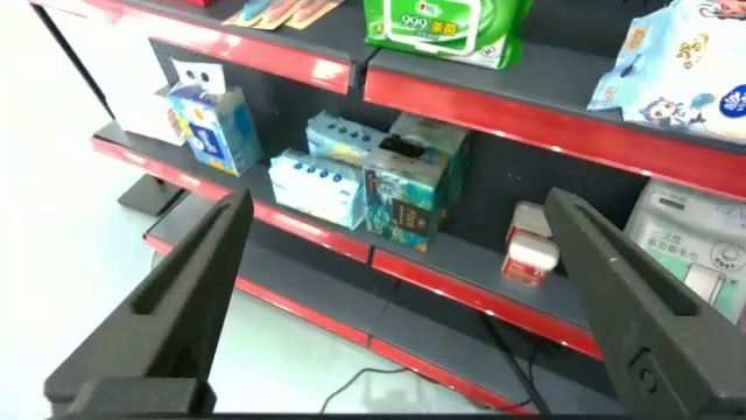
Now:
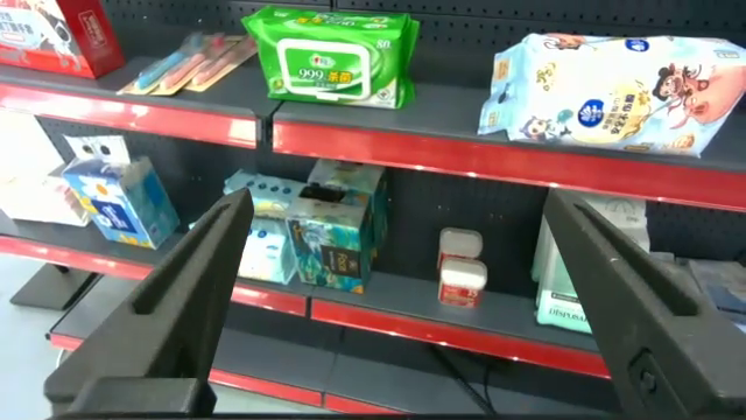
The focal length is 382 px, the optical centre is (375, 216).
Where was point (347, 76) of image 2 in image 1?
[452, 28]
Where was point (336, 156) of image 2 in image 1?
[422, 112]
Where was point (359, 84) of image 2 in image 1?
[463, 38]
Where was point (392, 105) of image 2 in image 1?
[494, 65]
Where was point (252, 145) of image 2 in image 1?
[340, 89]
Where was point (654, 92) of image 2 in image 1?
out of view
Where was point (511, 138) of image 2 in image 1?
[626, 118]
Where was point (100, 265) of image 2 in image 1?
[188, 183]
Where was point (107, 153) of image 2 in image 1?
[206, 80]
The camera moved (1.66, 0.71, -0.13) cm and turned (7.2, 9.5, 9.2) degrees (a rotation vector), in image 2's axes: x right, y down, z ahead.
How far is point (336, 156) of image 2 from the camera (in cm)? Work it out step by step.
In image 1: (422, 112)
Lens distortion: small
With the camera's turn undone = (422, 112) rotated by (-7.2, -9.5, -9.2) degrees = (345, 161)
Shift in x = 345 − 336 = 9 px, too small to triangulate
Estimated depth ≈ 47.3 cm
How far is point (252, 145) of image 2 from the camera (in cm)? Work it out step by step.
In image 1: (340, 89)
Lens distortion: small
With the camera's turn undone = (340, 89) rotated by (-7.2, -9.5, -9.2) degrees = (261, 149)
Shift in x = 261 − 252 = 9 px, too small to triangulate
Estimated depth ≈ 49.0 cm
